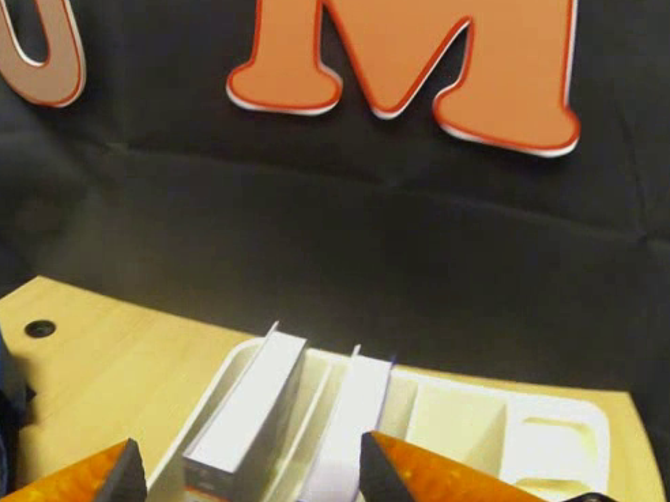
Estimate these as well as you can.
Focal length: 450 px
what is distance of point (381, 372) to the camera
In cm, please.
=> around 30.6 centimeters
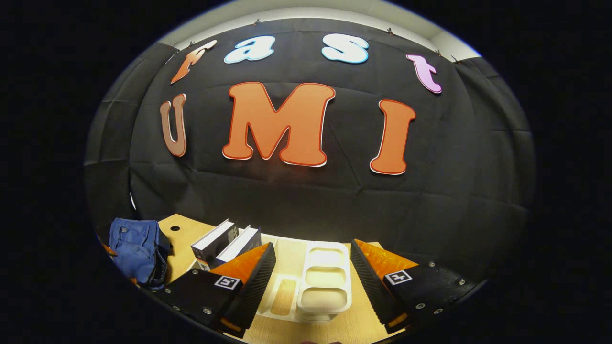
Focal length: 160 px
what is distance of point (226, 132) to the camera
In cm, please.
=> around 46.2 centimeters
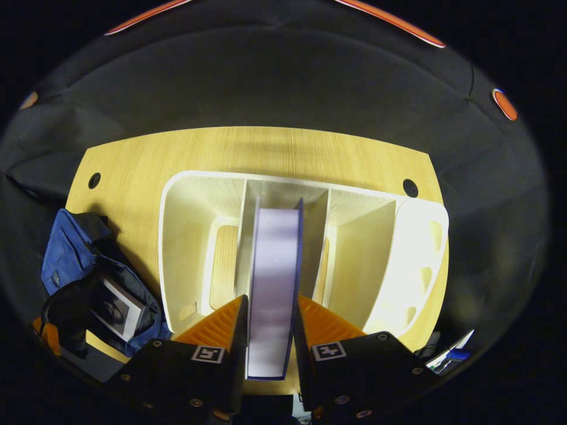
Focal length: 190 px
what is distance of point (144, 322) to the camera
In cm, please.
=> around 24.1 centimeters
